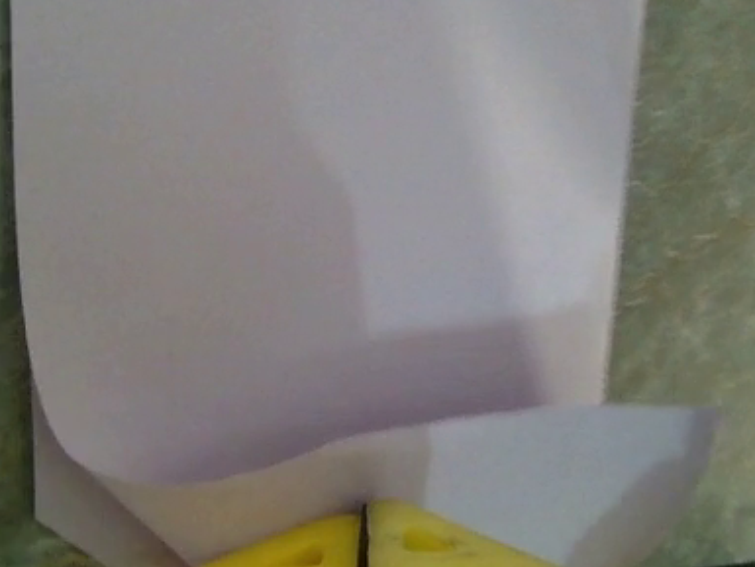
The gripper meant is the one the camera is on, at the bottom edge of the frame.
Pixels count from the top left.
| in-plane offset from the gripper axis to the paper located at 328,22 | left: 0.5 cm and up: 5.7 cm |
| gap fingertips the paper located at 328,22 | 6.3 cm |
